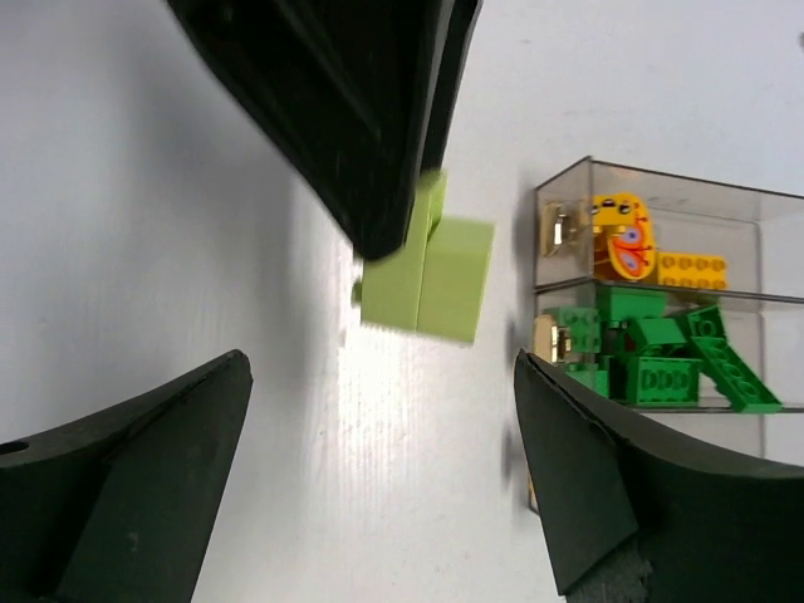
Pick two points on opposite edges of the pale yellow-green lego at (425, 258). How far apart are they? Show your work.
Real span ≈ 5.5 cm
Edge pixels: (411, 331), (443, 174)
Span in the image = sqrt((443 - 411)^2 + (331 - 174)^2) = 160 px
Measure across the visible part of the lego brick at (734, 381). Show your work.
Real span ≈ 6.6 cm
Edge pixels: (695, 337), (763, 413)
Span in the image = sqrt((763 - 695)^2 + (413 - 337)^2) = 102 px
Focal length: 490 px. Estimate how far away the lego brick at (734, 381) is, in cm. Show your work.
Depth = focal length * real span / span in the image = 490 * 6.6 / 102 = 31.7 cm
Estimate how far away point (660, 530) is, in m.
0.066
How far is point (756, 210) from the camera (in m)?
0.394
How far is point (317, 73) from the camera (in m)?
0.122
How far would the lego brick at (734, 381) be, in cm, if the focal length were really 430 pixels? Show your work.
Depth = focal length * real span / span in the image = 430 * 6.6 / 102 = 27.8 cm
